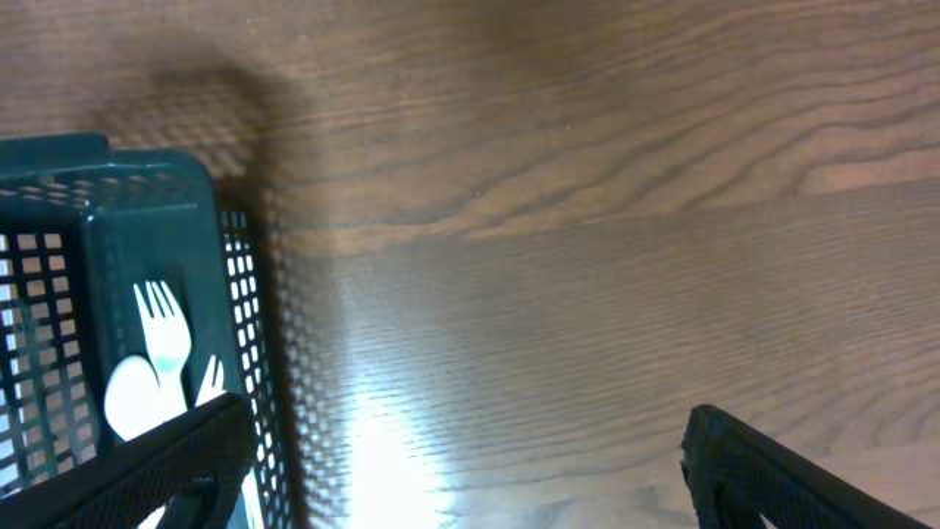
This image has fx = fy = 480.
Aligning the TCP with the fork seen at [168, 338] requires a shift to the left.
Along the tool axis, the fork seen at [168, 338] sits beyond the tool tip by 16.5 centimetres.
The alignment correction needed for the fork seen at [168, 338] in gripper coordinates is 17.9 centimetres left and 8.8 centimetres down.
